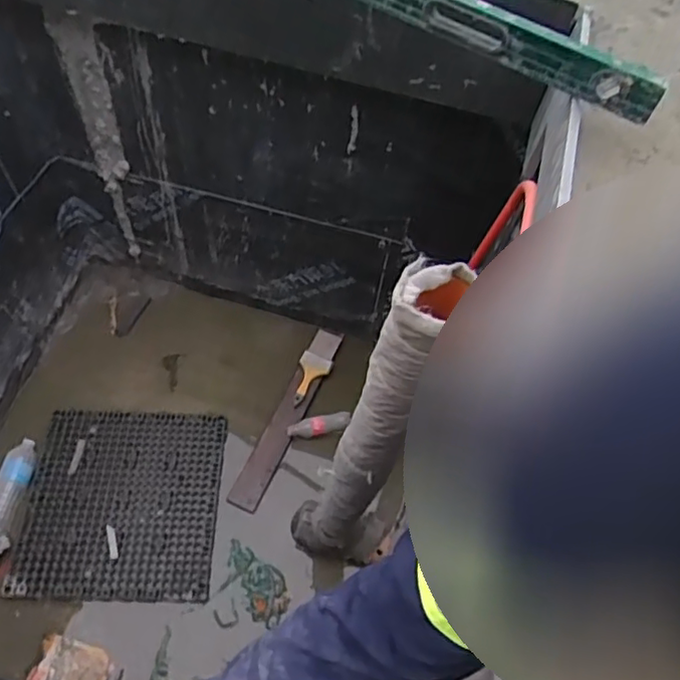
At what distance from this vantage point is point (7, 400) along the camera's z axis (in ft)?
5.775

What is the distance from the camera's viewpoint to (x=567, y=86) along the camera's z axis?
0.831m

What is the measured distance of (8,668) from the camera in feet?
4.877

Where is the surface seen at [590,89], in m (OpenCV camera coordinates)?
(0.335, -0.335, 0.814)

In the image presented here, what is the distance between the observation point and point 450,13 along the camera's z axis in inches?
33.51

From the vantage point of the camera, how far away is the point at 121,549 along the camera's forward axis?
1583mm

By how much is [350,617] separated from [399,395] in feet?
1.213

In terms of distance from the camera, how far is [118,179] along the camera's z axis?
1.661 m

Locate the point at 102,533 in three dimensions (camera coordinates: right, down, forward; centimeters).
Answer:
(-61.8, 50.5, 159.8)

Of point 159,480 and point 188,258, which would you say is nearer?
point 159,480

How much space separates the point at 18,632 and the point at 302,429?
85.8 centimetres

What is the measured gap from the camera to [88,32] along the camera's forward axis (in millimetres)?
1281

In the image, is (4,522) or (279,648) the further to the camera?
(4,522)

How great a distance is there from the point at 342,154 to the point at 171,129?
1.360ft

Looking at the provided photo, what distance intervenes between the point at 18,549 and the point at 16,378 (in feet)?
1.627

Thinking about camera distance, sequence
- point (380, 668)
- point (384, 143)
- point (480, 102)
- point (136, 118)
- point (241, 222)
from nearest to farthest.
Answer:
point (380, 668)
point (480, 102)
point (384, 143)
point (136, 118)
point (241, 222)

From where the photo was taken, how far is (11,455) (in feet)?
5.323

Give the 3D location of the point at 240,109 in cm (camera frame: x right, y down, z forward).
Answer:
(-22.1, -51.1, 134.1)

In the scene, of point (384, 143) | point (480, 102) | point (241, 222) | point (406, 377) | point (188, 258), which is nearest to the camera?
point (406, 377)

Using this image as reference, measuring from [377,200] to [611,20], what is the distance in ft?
1.985

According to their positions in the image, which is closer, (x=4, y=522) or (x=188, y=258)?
(x=4, y=522)

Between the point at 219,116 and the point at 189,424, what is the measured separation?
85.7 cm

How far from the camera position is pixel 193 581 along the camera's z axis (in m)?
1.572
